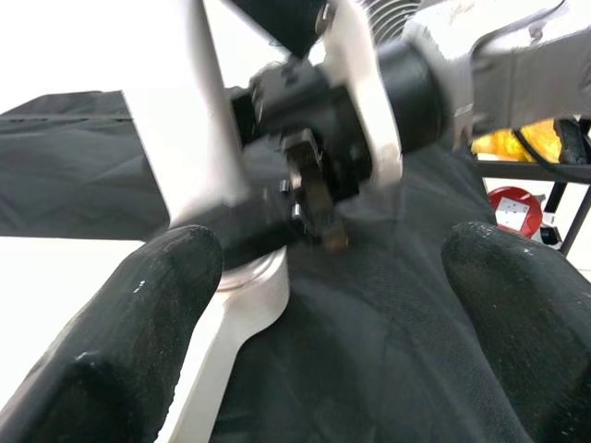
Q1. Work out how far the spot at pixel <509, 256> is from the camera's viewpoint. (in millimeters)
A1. 77 millimeters

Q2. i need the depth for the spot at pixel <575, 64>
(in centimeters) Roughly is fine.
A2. 13 centimeters

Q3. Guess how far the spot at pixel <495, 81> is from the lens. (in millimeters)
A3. 138 millimeters

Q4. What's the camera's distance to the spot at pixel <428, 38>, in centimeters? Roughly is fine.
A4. 14 centimeters

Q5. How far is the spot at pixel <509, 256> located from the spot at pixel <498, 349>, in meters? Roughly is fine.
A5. 0.02 meters

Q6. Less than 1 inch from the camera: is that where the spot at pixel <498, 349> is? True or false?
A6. False

